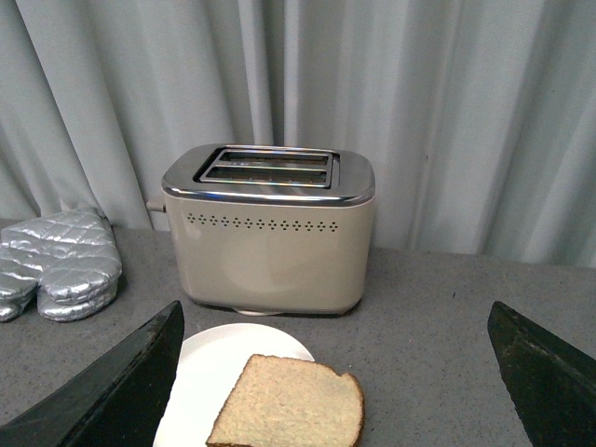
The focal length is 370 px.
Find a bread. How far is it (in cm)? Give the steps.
Pixel: (284, 402)
Endpoints: (226, 400), (363, 400)
Span in the image = 363 − 226 = 137 px
Actual span ≈ 13.5 cm
Depth = focal length × actual span ÷ span in the image = 370 × 13.5 ÷ 137 = 36.5 cm
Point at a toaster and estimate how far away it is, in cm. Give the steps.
Pixel: (272, 223)
Endpoints: (169, 225), (370, 234)
Span in the image = √((370 − 169)² + (234 − 225)²) = 201 px
Actual span ≈ 23.7 cm
Depth = focal length × actual span ÷ span in the image = 370 × 23.7 ÷ 201 = 43.6 cm
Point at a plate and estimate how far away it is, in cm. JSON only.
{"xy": [214, 356], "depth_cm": 43.5}
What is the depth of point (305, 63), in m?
0.53
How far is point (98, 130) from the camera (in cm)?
57.9
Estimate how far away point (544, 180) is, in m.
0.55
